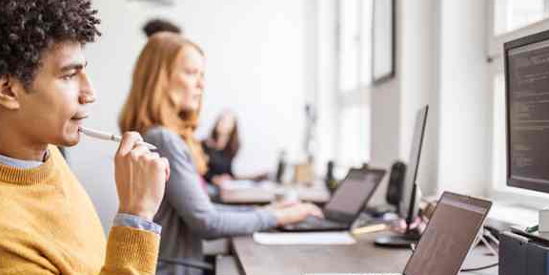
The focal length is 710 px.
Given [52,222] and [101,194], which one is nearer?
[52,222]

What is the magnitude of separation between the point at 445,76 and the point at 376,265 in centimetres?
117

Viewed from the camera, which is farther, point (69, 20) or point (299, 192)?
point (299, 192)

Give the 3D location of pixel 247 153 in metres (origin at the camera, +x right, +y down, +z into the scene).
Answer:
(-0.25, 0.14, 6.43)

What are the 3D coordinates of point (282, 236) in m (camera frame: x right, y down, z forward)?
(0.03, 0.32, 2.26)

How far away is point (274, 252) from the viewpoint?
195cm

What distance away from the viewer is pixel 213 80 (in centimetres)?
640

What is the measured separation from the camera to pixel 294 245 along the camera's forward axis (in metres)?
2.07

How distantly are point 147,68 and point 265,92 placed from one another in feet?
13.6

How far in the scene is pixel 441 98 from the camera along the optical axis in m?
2.68

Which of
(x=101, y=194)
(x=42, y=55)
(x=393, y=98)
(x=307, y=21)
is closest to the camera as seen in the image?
(x=42, y=55)

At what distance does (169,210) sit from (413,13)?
134cm

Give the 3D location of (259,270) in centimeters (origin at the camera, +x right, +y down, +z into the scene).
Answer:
(-3, 31, 167)

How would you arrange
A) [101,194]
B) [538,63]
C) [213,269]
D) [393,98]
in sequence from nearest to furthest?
[538,63] → [213,269] → [393,98] → [101,194]

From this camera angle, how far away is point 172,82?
2.35 metres

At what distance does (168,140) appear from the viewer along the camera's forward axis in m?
2.22

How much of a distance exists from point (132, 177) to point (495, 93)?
5.94ft

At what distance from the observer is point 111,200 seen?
3.75 metres

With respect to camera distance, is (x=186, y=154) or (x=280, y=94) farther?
(x=280, y=94)

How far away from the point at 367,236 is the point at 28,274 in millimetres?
1396

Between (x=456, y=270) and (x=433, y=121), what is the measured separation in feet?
5.13

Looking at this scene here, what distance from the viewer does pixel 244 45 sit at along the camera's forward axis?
6.46 meters

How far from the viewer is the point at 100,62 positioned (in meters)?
6.28
